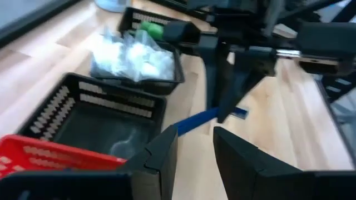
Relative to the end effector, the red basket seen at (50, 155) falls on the left.
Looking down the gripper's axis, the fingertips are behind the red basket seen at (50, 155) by 72 millimetres.
